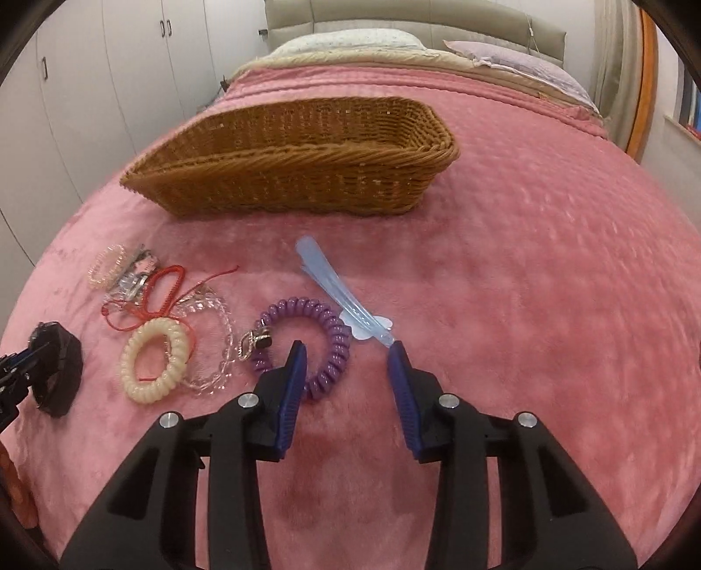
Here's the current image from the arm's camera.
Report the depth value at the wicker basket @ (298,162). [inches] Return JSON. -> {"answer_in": 5.8}
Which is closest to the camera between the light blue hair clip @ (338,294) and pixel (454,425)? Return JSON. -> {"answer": "pixel (454,425)"}
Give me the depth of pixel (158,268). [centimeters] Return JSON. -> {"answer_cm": 17.8}
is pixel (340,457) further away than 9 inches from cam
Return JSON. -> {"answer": false}
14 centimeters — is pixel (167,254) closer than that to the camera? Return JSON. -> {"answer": false}
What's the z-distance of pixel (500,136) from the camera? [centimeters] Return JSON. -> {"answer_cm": 35.1}
